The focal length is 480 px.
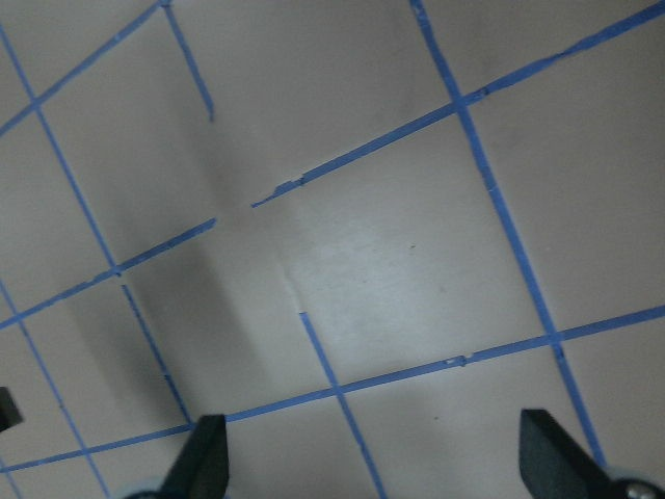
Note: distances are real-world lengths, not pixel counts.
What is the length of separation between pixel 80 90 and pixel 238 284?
312 mm

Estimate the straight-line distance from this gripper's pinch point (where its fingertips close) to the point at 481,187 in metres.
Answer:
0.34

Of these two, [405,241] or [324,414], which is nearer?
[405,241]

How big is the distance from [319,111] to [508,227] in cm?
22.0

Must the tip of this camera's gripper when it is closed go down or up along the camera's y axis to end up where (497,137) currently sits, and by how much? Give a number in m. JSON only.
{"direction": "up", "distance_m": 0.160}

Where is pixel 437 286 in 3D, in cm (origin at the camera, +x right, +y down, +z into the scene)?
(10.6, 3.8, 49.7)

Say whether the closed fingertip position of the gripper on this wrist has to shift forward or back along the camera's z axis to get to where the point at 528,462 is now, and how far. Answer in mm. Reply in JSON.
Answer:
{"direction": "back", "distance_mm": 21}

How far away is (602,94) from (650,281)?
16.9 centimetres

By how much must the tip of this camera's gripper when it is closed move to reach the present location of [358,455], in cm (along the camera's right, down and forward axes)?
(1.8, 19.2, 42.5)

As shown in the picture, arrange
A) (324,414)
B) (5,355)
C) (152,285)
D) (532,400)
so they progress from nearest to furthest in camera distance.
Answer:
(532,400)
(324,414)
(152,285)
(5,355)

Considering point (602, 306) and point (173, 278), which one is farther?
point (173, 278)

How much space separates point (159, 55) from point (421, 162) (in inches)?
12.70

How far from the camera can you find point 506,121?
0.44 metres

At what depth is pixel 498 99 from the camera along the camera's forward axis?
43.4cm

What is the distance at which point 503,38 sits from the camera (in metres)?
0.42

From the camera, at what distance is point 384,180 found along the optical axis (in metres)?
0.49

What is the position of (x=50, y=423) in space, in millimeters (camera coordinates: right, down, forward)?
(-468, 287, 792)

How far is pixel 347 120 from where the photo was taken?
48.8 centimetres

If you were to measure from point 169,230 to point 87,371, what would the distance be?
29.3 cm

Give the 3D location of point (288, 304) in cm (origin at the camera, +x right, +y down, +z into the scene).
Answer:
(-5.4, 6.4, 56.7)

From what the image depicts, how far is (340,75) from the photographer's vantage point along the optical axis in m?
0.48

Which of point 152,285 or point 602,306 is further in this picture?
point 152,285

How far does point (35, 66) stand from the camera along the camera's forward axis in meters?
0.62

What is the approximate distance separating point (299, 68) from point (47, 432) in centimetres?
73.0

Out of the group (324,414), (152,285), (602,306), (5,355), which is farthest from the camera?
(5,355)

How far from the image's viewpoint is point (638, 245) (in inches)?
16.64

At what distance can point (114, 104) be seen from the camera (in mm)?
586
